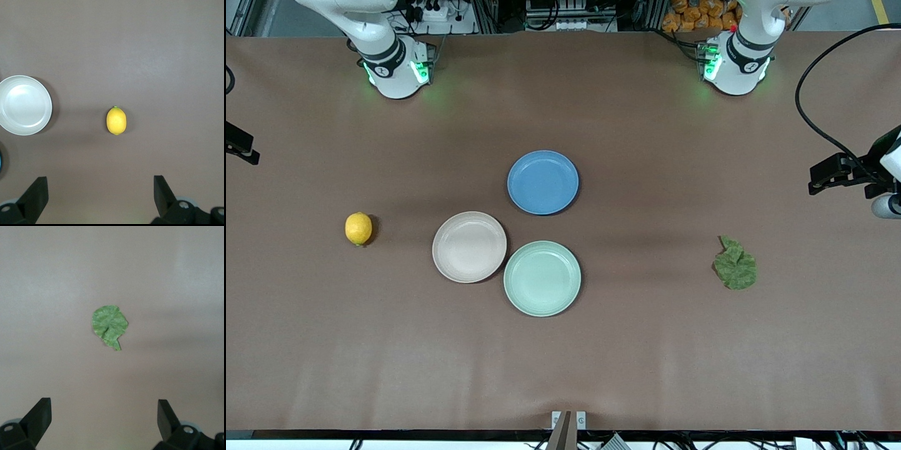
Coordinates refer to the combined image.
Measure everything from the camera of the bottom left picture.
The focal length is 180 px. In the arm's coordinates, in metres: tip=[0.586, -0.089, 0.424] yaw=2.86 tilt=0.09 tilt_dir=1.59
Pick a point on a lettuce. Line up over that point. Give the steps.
Lettuce: at (109, 324)
Spot straight below the gripper: (109, 337)
Error right in the image ≈ 0.003 m
Error up in the image ≈ 0.041 m
Image right, in the arm's axes = (cos(yaw), sin(yaw)) = (cos(2.86), sin(2.86)) = (-0.961, 0.278)
Image up, in the arm's axes = (-sin(yaw), cos(yaw)) = (-0.278, -0.961)
Move = error right × image right + error up × image up = 0.003 × (-0.961, 0.278) + 0.041 × (-0.278, -0.961) = (-0.014, -0.039) m
Target = tip + move = (0.586, -0.089) + (-0.014, -0.039) = (0.572, -0.128) m
Distance to move = √((-0.014)² + (-0.039)²) = 0.041 m
Lined up already (within 0.02 m)? 0.041 ≥ 0.02, so no
